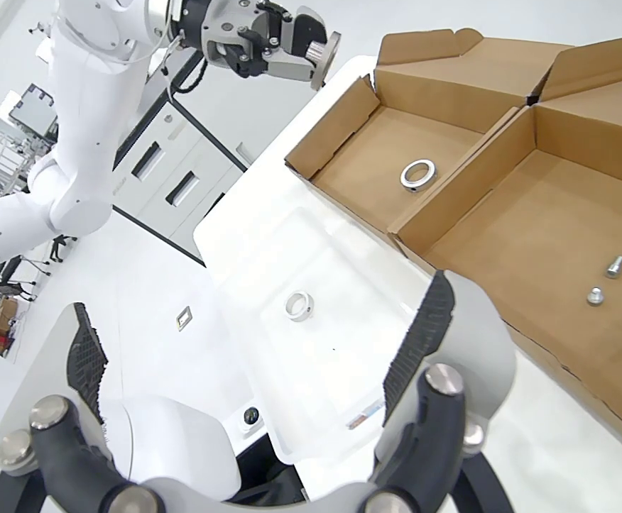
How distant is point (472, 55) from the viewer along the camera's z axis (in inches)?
28.20

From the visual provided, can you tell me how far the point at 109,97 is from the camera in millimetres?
396

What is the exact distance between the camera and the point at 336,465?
38.7 centimetres

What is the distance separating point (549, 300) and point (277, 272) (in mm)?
402

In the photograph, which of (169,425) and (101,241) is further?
(101,241)

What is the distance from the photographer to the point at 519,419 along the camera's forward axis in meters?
0.32

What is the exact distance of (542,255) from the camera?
39.2cm

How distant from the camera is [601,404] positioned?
9.99 inches

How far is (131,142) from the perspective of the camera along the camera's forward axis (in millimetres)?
925

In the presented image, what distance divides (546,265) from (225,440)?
523mm

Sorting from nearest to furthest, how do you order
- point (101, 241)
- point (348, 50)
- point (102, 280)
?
point (348, 50) → point (102, 280) → point (101, 241)

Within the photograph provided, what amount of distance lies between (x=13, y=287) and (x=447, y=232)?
5.53 meters

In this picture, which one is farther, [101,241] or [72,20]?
[101,241]

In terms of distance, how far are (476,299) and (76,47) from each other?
477 millimetres

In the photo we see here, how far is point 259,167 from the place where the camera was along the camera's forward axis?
843 millimetres

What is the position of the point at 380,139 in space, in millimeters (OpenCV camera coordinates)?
(117, -208, 640)

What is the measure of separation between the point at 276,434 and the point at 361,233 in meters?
0.33

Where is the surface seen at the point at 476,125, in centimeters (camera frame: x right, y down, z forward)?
(23.1, -18.5, 52.1)

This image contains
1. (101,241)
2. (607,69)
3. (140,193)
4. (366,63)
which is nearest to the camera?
(607,69)

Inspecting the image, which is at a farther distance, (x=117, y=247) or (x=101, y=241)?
(x=101, y=241)

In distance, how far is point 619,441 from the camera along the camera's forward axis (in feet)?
0.92

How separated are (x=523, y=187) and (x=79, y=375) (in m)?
0.50

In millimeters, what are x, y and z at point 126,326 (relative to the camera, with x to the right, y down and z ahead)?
(-1460, 540, 2469)
